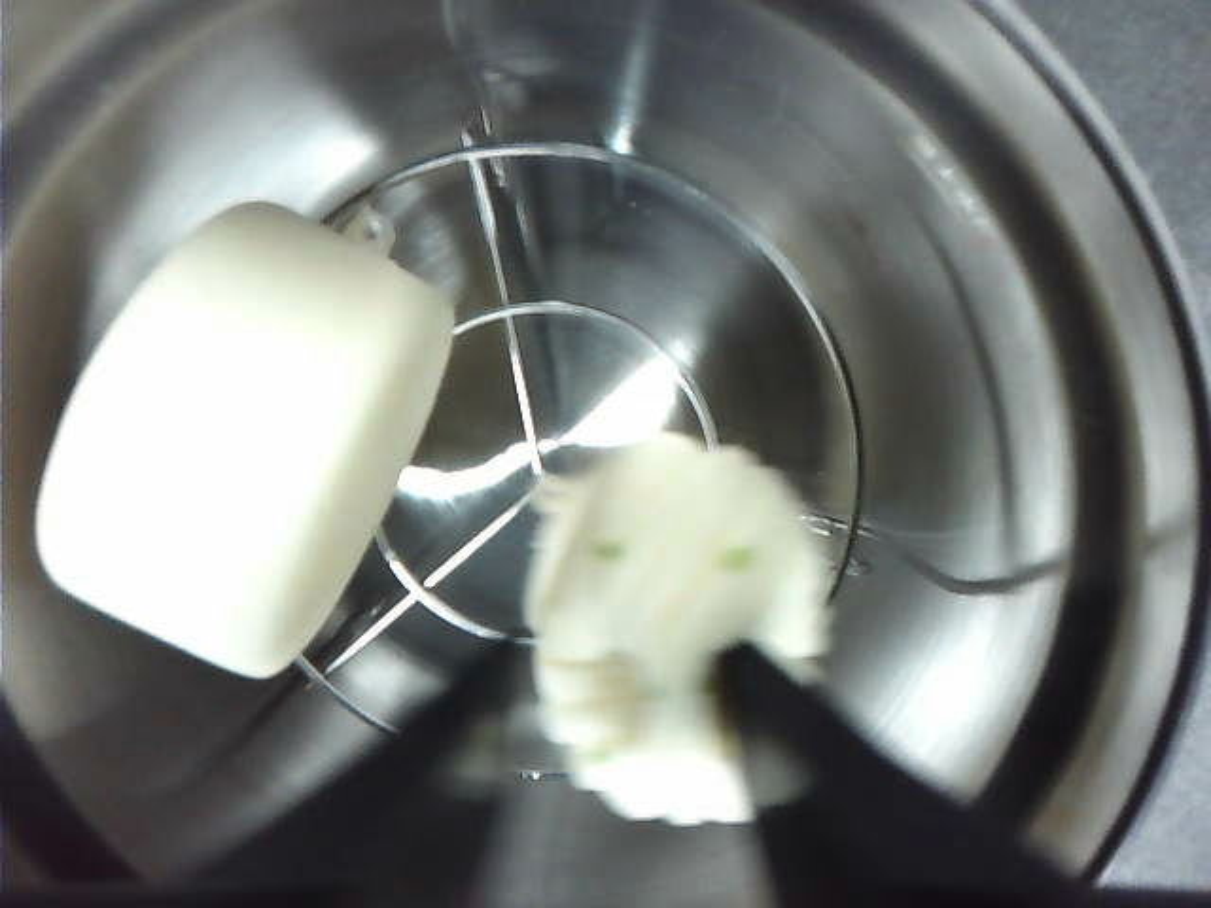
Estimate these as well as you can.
Question: If the smooth bun near (237, 436) and the ridged bun near (672, 627) swapped places, would the smooth bun near (237, 436) end up farther left in the picture?
Answer: no

Question: If the arm on the image's right takes whichever of the two is further right, which does it take, the smooth bun near (237, 436) or the ridged bun near (672, 627)?
Answer: the ridged bun

